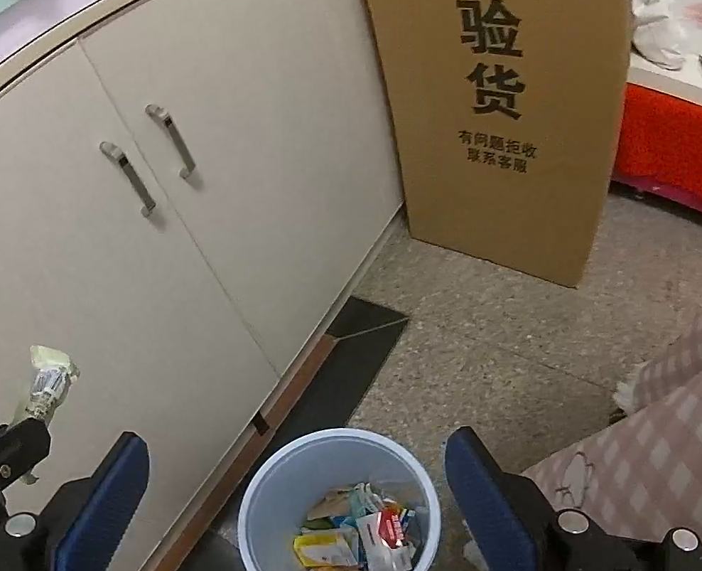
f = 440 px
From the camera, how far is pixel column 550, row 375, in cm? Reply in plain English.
78.4 cm, roughly.
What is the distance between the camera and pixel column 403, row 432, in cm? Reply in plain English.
77.3 cm or so.
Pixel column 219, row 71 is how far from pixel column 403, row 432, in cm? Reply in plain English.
Looks like 66.2 cm.
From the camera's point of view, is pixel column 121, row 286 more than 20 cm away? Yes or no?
yes
